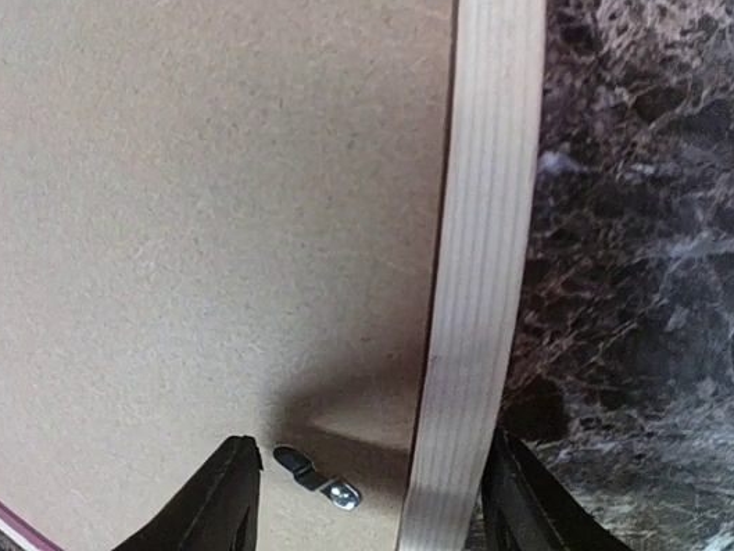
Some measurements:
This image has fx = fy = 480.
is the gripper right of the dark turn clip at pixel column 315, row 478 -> yes
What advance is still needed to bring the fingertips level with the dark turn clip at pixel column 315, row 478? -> 0.8 centimetres
